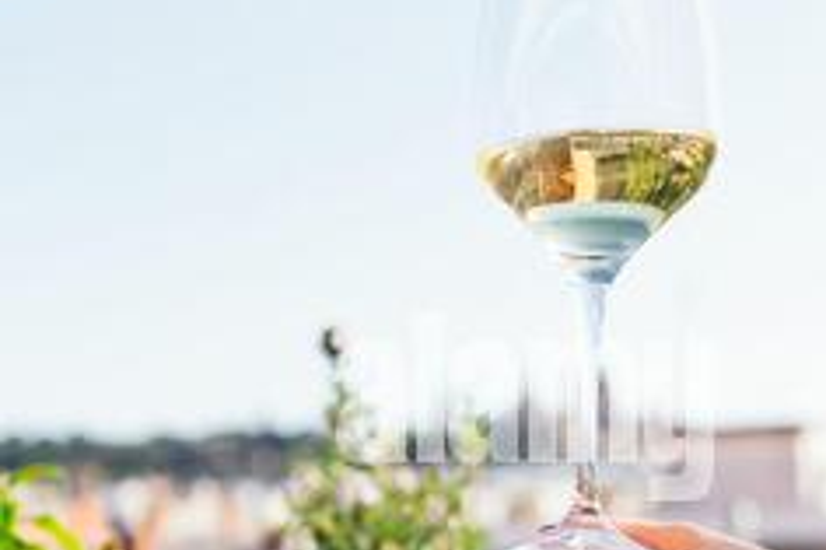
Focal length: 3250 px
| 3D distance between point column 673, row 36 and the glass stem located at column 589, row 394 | 11.8 centimetres |
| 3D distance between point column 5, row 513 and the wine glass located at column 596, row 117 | 29.3 centimetres |
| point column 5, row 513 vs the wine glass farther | Point column 5, row 513 |
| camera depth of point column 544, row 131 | 99.2 centimetres |
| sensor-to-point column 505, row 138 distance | 99.9 centimetres |
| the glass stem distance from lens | 104.7 centimetres |
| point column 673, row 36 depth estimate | 104.4 centimetres |
